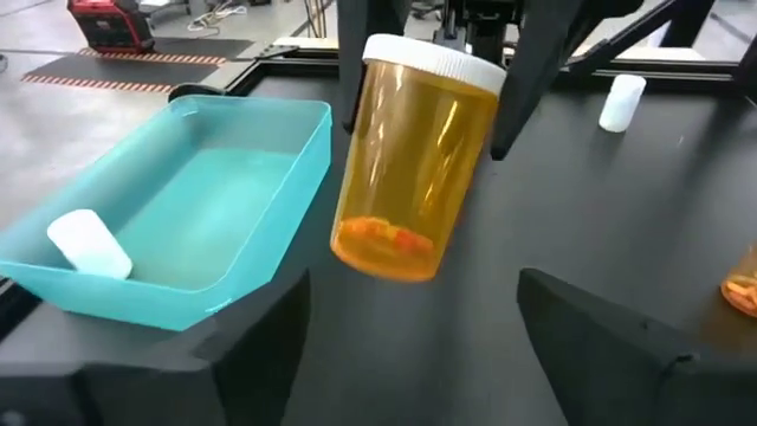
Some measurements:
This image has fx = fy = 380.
jaw tip to the teal bin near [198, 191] distance:
36.5 cm
